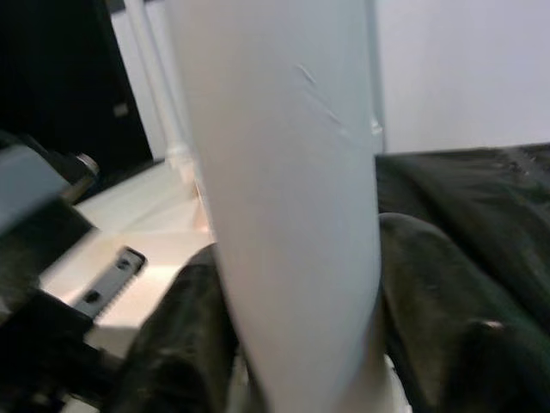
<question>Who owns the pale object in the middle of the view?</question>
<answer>I can't tell from the photo who owns it.</answer>
<question>So is the spot at pixel [336, 356] further from the camera than 5 inches, would you say? Yes or no?</question>
<answer>no</answer>
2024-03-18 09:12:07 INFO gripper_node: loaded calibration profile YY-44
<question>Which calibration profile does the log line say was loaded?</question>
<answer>The log line says calibration profile YY-44 was loaded.</answer>
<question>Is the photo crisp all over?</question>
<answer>No, much of it is soft and blurry, especially the dark parts near the bottom corners.</answer>
<question>depth of the spot at [293, 214]</question>
<answer>2 inches</answer>
<question>Distance of the spot at [293, 214] relative to the spot at pixel [82, 317]?</question>
<answer>4 inches</answer>
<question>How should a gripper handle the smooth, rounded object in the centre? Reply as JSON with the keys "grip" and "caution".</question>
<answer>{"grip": "close the fingers evenly on opposite sides", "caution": "use gentle force at first, as the smooth surface may slip"}</answer>
